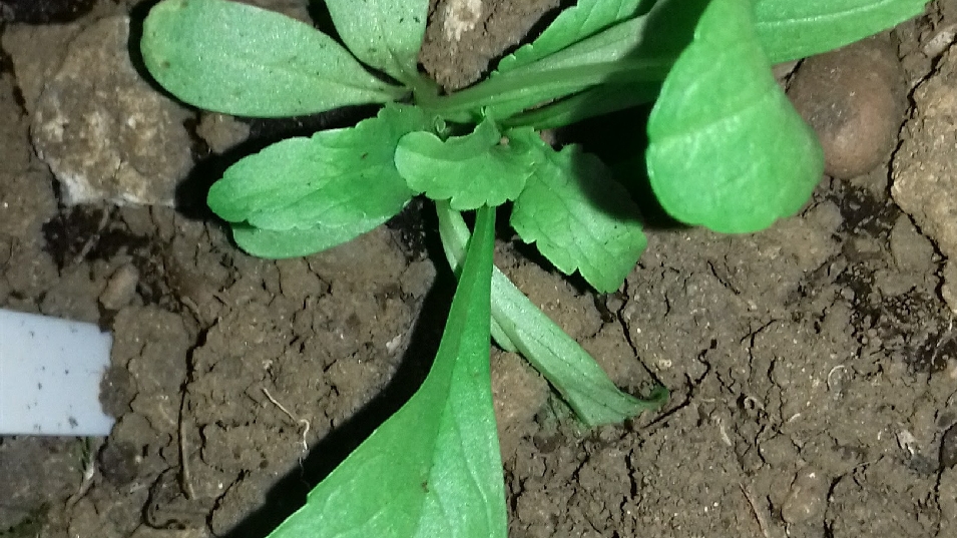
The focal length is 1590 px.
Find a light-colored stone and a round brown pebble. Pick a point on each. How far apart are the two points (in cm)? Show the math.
Light-colored stone: pixel (104, 118), depth: about 18.2 cm
Round brown pebble: pixel (852, 104), depth: about 16.0 cm
Gap across the image: about 8.1 cm
Depth gap = 18.2 - 16.0 = 2.2 cm
Straight-line distance = sqrt(gap across the image^2 + depth gap^2) = sqrt(8.1^2 + 2.2^2) = 8.4 cm
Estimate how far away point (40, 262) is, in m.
0.185
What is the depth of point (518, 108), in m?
0.164
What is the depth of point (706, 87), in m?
0.121
